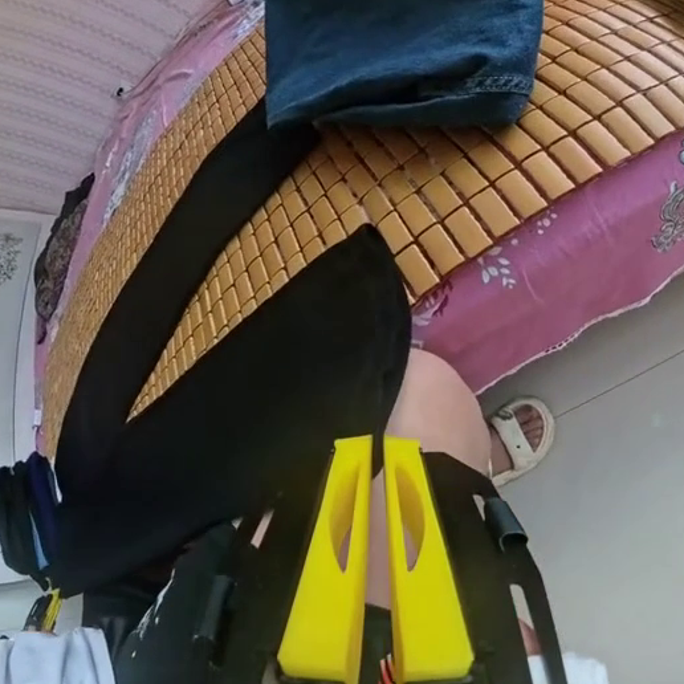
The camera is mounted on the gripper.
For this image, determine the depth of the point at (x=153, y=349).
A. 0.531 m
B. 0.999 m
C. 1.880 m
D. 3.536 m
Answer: A. 0.531 m
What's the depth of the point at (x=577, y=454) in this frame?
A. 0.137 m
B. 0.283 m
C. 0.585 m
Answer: C. 0.585 m
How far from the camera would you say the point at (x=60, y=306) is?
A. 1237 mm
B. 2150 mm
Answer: A. 1237 mm
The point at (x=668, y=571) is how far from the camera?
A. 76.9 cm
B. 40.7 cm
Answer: B. 40.7 cm
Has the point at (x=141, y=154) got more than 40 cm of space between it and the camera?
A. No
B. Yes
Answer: B. Yes
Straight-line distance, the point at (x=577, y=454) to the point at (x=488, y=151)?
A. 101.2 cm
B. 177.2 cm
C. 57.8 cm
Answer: C. 57.8 cm
